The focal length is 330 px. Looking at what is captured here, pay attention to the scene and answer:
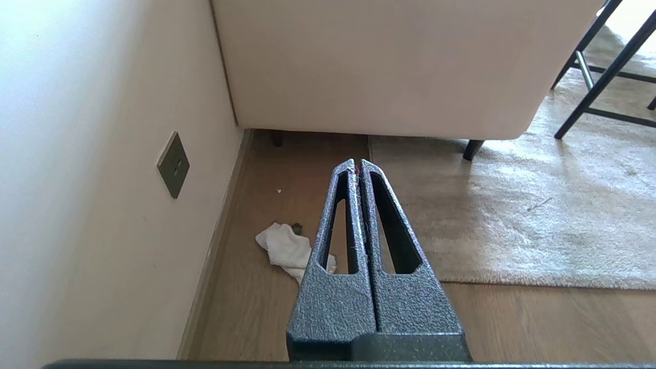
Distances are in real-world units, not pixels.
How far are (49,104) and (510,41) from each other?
85.3 centimetres

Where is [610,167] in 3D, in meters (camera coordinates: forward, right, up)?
(1.129, 0.967, 0.080)

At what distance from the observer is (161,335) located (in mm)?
564

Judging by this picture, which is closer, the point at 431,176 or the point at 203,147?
the point at 203,147

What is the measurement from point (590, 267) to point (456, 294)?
15.06 inches

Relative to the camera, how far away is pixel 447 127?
95.0cm

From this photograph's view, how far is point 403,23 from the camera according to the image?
0.735 meters

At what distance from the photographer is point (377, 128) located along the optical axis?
37.70 inches

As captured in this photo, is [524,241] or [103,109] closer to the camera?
[103,109]

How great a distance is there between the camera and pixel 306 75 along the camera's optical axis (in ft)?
2.738

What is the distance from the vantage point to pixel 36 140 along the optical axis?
294mm

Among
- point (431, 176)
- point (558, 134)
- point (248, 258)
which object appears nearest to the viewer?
point (248, 258)

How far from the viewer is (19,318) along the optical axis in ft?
0.936

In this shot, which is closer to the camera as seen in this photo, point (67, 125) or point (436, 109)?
point (67, 125)

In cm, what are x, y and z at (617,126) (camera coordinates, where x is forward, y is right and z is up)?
(128.8, 112.9, 25.2)

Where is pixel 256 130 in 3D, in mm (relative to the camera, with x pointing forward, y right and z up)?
(1169, -244, 209)

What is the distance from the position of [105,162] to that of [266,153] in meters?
0.730

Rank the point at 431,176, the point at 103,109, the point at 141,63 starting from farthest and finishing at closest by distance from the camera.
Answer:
the point at 431,176, the point at 141,63, the point at 103,109

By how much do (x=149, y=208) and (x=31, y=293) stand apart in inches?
8.25

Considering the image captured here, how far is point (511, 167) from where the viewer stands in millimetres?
1107

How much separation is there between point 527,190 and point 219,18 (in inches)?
39.08

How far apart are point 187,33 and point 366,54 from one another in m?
0.394

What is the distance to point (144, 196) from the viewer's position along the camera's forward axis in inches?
18.87
